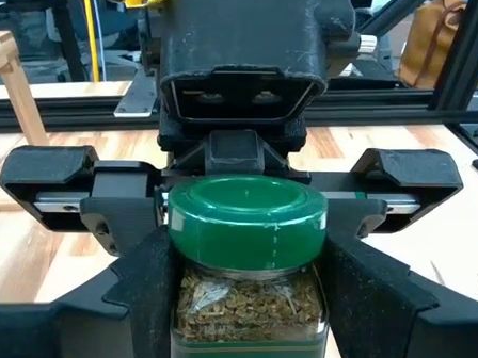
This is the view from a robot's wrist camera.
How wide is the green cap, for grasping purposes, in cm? 4.0
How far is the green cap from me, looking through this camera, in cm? 8.0
